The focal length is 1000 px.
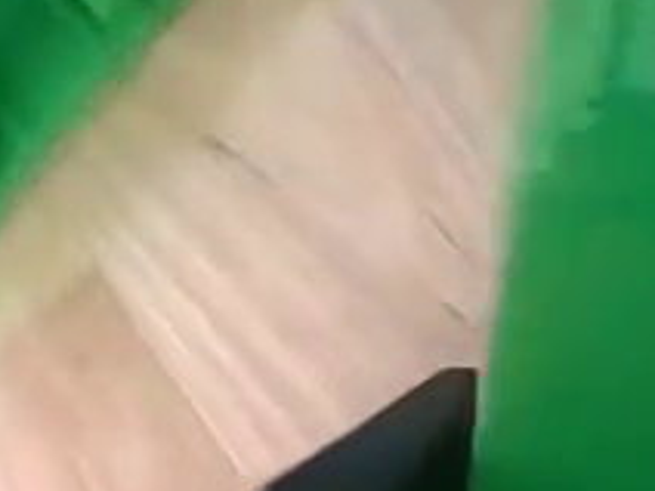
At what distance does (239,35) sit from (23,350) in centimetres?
5.0

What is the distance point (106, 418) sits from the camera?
136 mm

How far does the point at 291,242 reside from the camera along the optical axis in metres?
0.125

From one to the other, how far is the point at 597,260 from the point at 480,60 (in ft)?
0.129

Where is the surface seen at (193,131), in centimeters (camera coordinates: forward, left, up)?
(13.1, 1.5, 1.4)

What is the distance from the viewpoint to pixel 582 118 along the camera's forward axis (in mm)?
83

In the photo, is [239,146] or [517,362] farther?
[239,146]

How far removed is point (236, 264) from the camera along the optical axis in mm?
128

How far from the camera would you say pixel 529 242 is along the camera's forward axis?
84 millimetres

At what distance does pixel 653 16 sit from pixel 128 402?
8.4 cm

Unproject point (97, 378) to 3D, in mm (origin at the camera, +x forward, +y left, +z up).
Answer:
(137, 28, -17)

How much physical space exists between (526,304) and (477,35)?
0.042 metres

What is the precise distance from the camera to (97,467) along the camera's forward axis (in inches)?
5.39

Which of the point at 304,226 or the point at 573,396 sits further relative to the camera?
the point at 304,226

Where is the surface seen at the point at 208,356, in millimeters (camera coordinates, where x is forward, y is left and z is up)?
(130, 14, -14)

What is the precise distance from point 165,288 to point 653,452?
70 millimetres

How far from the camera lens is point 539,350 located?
83 millimetres

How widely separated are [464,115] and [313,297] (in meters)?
0.028

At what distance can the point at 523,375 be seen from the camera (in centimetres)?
8.4

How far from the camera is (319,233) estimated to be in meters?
0.123

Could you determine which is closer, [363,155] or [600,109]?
[600,109]
